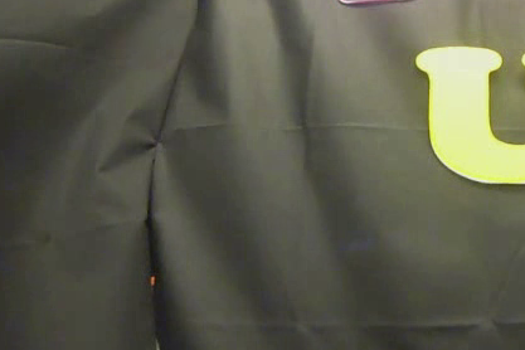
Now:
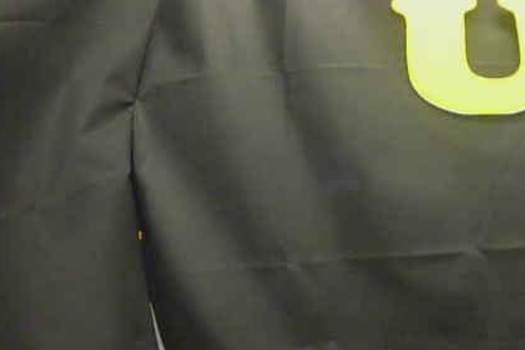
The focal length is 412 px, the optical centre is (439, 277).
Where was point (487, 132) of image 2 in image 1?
[508, 202]
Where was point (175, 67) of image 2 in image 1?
[198, 112]
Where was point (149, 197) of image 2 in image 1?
[164, 244]
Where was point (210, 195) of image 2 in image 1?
[225, 249]
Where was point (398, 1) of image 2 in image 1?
[423, 58]
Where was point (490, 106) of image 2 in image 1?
[511, 175]
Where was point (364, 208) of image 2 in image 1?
[378, 273]
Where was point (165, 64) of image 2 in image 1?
[189, 108]
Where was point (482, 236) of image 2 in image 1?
[497, 307]
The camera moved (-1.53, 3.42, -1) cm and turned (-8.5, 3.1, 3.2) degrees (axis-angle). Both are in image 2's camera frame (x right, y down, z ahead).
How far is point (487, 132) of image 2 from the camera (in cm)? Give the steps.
Match in image 1: (508, 202)
Lens distortion: too large to triangulate
Estimated depth ~ 71.1 cm
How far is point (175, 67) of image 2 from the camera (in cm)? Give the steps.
Match in image 1: (198, 112)
Lens distortion: too large to triangulate
Estimated depth ~ 53.7 cm
